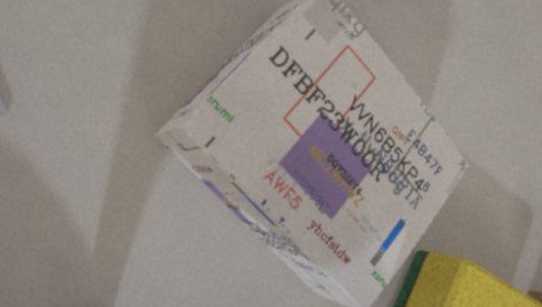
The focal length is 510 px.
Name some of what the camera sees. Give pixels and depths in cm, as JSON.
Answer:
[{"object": "box", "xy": [320, 148], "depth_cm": 14.4}]

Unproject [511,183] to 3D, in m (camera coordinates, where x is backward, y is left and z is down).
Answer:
(-0.225, -0.114, 0.014)

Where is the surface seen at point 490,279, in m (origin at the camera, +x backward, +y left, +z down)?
(-0.178, -0.084, 0.047)

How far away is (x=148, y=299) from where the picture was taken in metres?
0.155

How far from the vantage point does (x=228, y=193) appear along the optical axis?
5.88 inches

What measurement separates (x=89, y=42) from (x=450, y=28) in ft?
0.492

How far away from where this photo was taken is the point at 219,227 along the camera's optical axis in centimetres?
16.5

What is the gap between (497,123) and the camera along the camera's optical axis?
8.74 inches

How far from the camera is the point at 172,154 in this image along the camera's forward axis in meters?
0.159

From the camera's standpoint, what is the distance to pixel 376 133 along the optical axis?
15.3 cm

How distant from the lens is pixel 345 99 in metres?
0.148

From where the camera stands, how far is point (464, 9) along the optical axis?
0.216m
